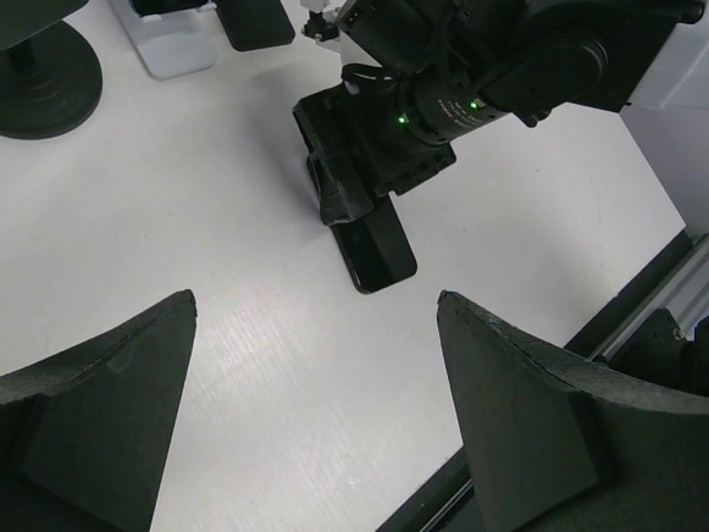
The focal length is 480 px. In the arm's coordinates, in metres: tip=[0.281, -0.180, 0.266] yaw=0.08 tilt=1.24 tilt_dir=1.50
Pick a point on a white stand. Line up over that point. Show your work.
White stand: pixel (173, 46)
Spot straight below the gripper: (187, 364)
Offset right in the picture ~ -0.039 m
Offset up in the picture ~ 0.279 m
Picture right, in the arm's axes = (cos(yaw), sin(yaw)) = (cos(0.08), sin(0.08)) = (0.997, 0.080)
Picture up, in the arm's axes = (-sin(yaw), cos(yaw)) = (-0.080, 0.997)
Move = offset right * picture right + offset up * picture up = -0.039 * (0.997, 0.080) + 0.279 * (-0.080, 0.997) = (-0.061, 0.275) m
Goal = tip + move = (0.281, -0.180) + (-0.061, 0.275) = (0.220, 0.095) m
Length of the move = sqrt((-0.061)**2 + 0.275**2) = 0.282 m
Lined up before moving (within 0.02 m)? 0.282 >= 0.02, so no
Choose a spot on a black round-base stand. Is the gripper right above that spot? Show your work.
Black round-base stand: pixel (32, 92)
Spot straight below the gripper: (187, 364)
Offset right in the picture ~ -0.138 m
Offset up in the picture ~ 0.198 m
Picture right, in the arm's axes = (cos(yaw), sin(yaw)) = (cos(0.08), sin(0.08)) = (0.997, 0.080)
Picture up, in the arm's axes = (-sin(yaw), cos(yaw)) = (-0.080, 0.997)
Move = offset right * picture right + offset up * picture up = -0.138 * (0.997, 0.080) + 0.198 * (-0.080, 0.997) = (-0.153, 0.186) m
Goal = tip + move = (0.281, -0.180) + (-0.153, 0.186) = (0.128, 0.006) m
Length of the move = sqrt((-0.153)**2 + 0.186**2) = 0.241 m
Lined up (within 0.02 m)? 0.241 >= 0.02, so no
